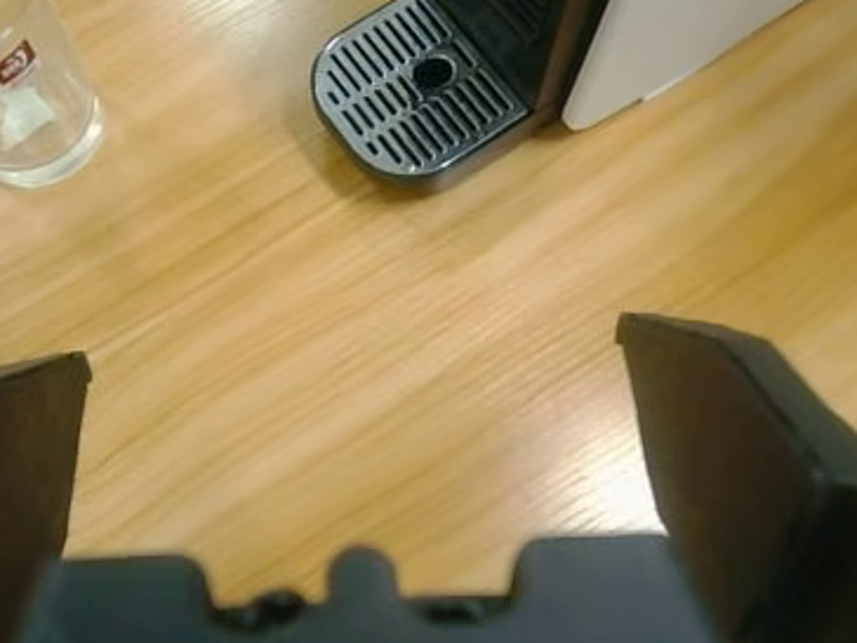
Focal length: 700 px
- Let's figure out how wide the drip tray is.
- The real width of the drip tray is roughly 7.2 centimeters.
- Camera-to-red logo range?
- The camera is separated from the red logo by 26.2 centimeters.
